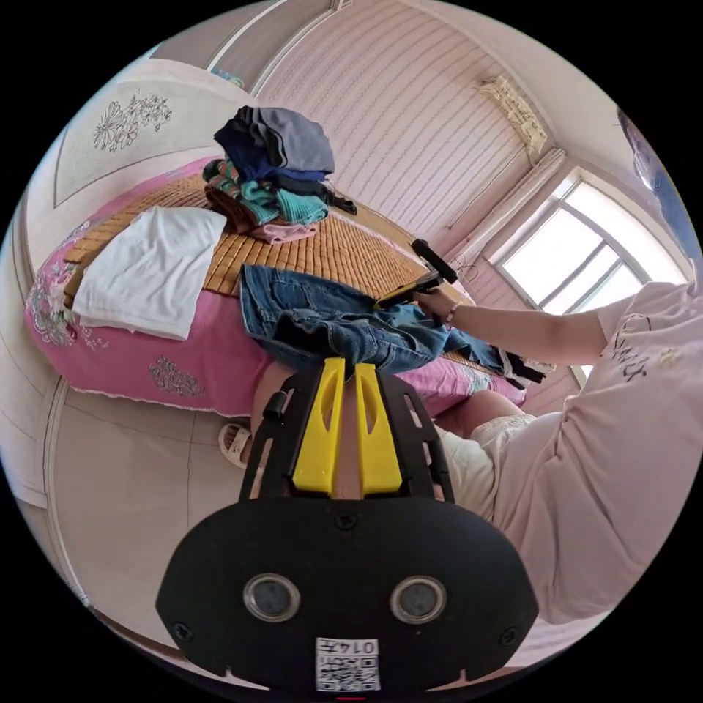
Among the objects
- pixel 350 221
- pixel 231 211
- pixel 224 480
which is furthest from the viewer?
pixel 350 221

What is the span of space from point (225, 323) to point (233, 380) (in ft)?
0.405

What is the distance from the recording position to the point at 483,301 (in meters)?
2.039

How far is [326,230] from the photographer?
29.57 inches

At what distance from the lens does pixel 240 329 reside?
326mm

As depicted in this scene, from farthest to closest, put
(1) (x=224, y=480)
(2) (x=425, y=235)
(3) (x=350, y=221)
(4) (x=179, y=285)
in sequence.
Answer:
(2) (x=425, y=235) > (3) (x=350, y=221) > (1) (x=224, y=480) > (4) (x=179, y=285)

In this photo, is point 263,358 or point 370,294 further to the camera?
point 370,294

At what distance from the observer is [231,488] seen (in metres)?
0.551

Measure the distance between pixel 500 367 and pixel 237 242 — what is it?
1.279m

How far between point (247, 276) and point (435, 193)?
240.2 cm

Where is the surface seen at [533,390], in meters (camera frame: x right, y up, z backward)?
(1.626, -0.293, -1.445)

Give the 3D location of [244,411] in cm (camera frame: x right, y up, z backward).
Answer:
(-28.7, -14.0, -48.6)

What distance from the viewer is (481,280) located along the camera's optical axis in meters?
2.080

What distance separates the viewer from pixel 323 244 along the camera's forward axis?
65.5 centimetres

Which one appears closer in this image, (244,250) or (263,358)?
(263,358)

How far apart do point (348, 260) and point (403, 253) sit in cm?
70.7

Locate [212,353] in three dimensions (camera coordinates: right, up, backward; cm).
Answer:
(-25.3, 0.9, -31.7)

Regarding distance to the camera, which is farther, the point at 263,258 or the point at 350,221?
the point at 350,221

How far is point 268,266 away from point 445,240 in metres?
2.592

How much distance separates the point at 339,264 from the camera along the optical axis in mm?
623

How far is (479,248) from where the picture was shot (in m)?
2.040

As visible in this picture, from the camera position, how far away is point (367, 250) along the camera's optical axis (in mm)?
872

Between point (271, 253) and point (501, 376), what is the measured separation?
116.2 cm
